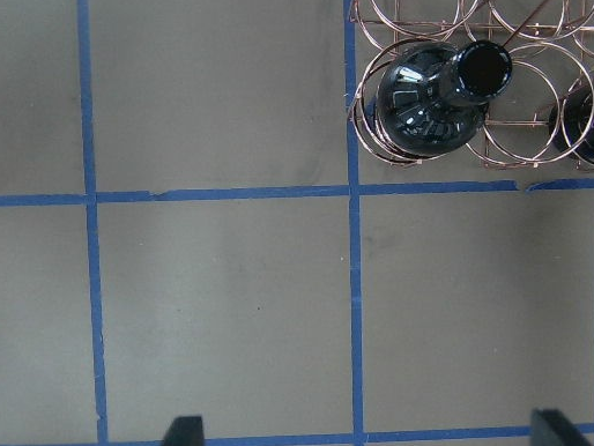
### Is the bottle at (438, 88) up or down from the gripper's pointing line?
up

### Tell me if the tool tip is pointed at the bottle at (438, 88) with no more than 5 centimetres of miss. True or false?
false

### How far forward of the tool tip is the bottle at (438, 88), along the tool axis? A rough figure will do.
roughly 14 centimetres

